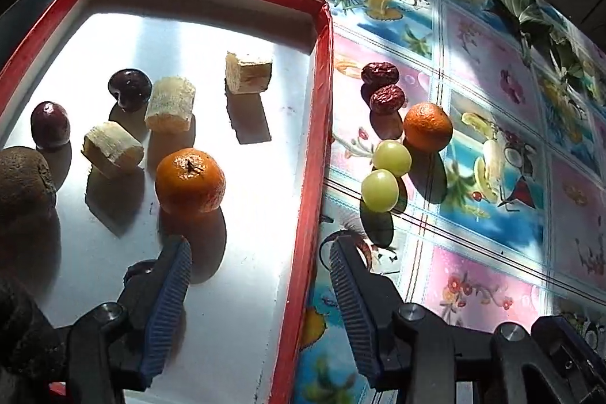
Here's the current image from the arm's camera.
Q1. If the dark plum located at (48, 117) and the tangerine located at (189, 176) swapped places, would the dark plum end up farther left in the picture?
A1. no

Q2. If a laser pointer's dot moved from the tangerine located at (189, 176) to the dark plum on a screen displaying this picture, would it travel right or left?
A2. left

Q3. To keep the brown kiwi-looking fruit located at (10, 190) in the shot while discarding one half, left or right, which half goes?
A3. right

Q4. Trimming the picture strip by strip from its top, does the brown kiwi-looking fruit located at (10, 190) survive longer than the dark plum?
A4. yes

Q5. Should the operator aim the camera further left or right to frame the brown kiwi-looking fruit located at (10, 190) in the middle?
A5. left

